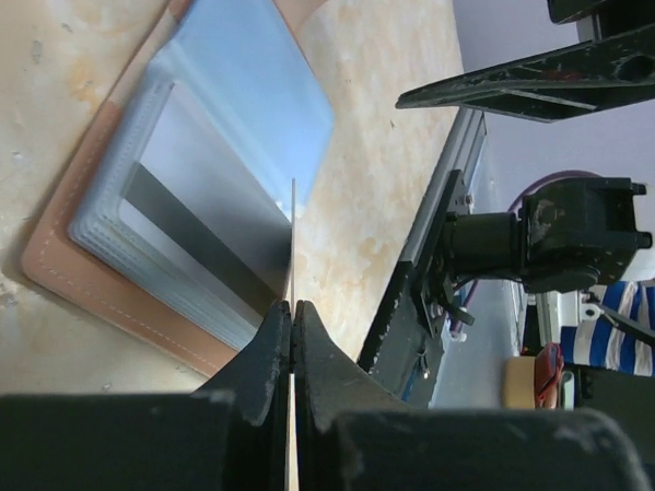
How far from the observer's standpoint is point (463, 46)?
0.656 m

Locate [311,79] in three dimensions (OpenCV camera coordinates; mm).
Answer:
(-8, -79, 226)

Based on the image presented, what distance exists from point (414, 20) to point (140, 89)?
34.8 cm

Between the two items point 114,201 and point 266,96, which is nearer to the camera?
point 114,201

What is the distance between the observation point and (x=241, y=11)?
180mm

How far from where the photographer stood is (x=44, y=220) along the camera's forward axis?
0.116 m

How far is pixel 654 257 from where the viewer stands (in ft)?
1.209

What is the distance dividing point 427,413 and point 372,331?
11.91 inches

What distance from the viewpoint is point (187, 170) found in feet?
0.484

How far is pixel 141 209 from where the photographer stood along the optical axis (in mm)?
128

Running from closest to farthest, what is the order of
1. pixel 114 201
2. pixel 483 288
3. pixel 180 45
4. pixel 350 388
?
pixel 350 388
pixel 114 201
pixel 180 45
pixel 483 288

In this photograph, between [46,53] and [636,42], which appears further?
[636,42]

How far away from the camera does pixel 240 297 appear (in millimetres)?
168

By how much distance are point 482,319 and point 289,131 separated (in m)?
0.500

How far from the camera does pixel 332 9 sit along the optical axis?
279 mm

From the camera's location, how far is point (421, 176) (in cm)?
42.8

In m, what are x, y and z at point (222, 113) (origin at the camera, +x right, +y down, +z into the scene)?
(-0.039, -0.049, 0.171)

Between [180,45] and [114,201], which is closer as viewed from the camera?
[114,201]

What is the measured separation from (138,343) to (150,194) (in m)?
0.049

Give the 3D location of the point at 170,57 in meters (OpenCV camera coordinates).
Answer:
(-0.052, -0.062, 0.153)

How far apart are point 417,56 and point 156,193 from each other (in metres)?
0.356

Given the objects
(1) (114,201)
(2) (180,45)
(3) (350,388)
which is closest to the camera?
(3) (350,388)
